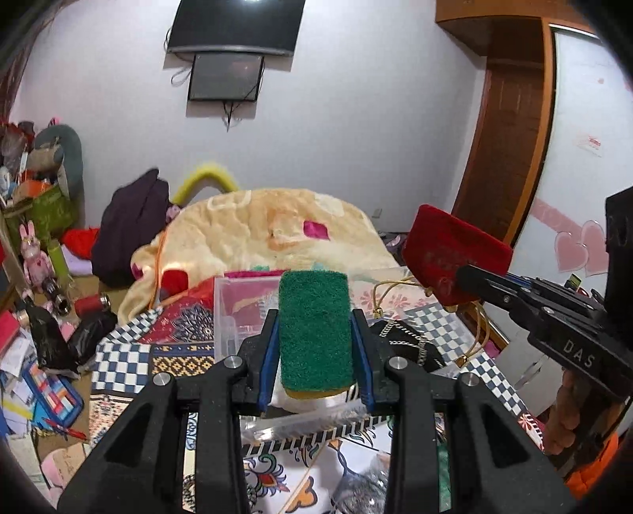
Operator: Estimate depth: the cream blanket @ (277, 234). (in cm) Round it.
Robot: 71 centimetres
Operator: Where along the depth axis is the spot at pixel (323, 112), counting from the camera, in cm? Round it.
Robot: 136 centimetres
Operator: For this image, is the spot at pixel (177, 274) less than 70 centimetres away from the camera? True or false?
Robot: true
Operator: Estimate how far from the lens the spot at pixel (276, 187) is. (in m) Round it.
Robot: 1.54 metres
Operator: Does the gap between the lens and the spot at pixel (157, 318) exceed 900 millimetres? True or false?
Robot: false
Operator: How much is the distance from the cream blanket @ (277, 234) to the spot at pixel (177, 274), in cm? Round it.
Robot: 31 centimetres
